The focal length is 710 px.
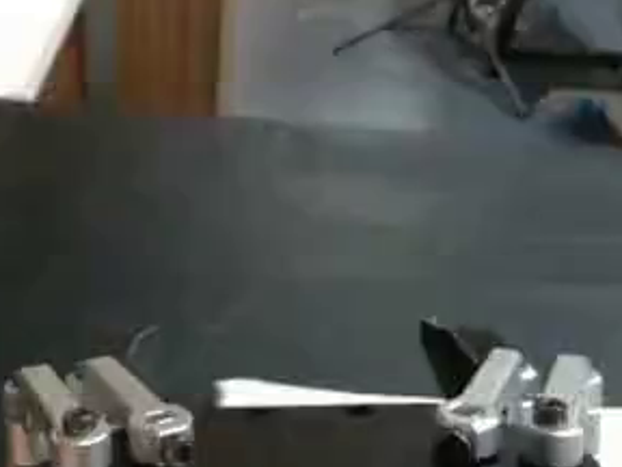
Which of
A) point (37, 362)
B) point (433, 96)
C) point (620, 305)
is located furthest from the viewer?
point (433, 96)

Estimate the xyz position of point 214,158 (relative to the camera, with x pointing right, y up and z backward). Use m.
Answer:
(-0.052, 0.040, -0.379)

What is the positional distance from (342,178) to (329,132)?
0.04 metres

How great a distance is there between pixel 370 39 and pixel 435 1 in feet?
0.98

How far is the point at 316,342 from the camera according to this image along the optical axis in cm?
29.4

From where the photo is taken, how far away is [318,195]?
367 mm

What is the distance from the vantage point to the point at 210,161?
37.7 centimetres

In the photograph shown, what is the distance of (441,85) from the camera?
2.26m

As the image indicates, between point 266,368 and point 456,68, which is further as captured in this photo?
point 456,68

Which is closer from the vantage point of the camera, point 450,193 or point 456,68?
point 450,193

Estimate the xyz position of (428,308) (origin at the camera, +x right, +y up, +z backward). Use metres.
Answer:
(0.050, -0.032, -0.319)

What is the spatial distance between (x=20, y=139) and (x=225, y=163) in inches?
4.34

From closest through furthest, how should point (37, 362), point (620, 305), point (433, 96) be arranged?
point (37, 362) < point (620, 305) < point (433, 96)

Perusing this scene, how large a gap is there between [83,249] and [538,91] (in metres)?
2.19

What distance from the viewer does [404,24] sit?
2.59 m

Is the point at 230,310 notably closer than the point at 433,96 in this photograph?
Yes

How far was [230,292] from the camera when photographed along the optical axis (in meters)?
0.31

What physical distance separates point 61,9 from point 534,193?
36.6 centimetres

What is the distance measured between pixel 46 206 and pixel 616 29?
3.02 m

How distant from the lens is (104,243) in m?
0.32

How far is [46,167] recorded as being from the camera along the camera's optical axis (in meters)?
0.35

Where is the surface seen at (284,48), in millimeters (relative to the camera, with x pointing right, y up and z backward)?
(-93, 623, -2361)

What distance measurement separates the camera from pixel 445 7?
274.8 cm
